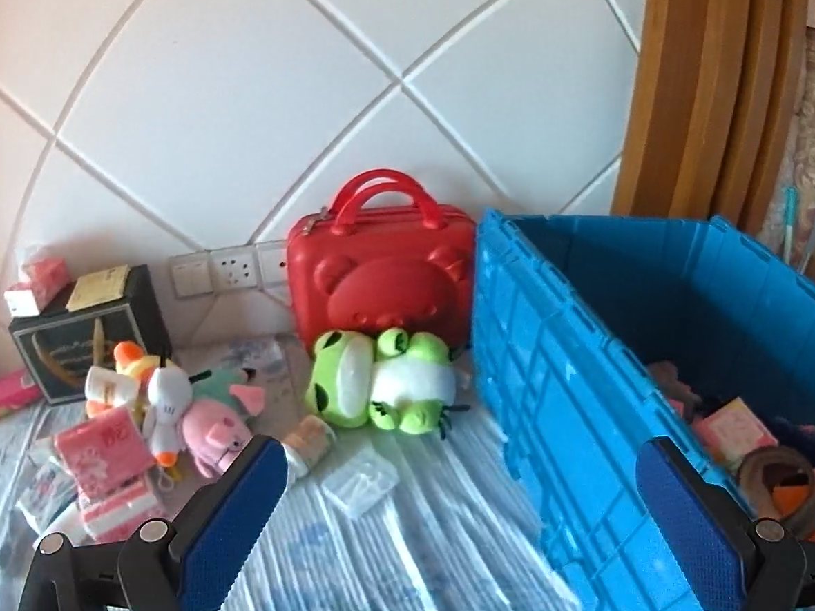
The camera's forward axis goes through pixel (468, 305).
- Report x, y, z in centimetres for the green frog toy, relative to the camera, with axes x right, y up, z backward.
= (-9.3, -8.8, -56.4)
